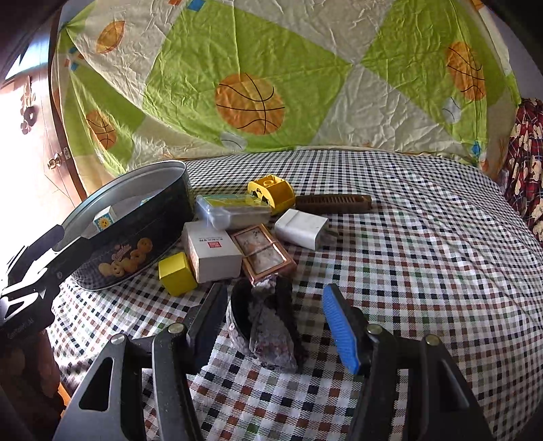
**How far apart, point to point, are pixel x=347, y=146 and pixel x=377, y=358 in cm? A rough figure will do.**
Around 48 cm.

**Give me the depth of pixel x=448, y=289. (in cm) A rough figure will do.**
Somewhere near 14 cm.

**Okay, pixel x=237, y=355 versus pixel x=347, y=146: which one's closer to the camera?**
Closer: pixel x=237, y=355

**What distance is pixel x=413, y=145 from the camera at in cm? A rough figure will do.**
The depth is 38 cm.

**what is distance between pixel x=386, y=233 and pixel x=237, y=355
(in cm) A rough figure will do.**
My estimate is 19 cm.

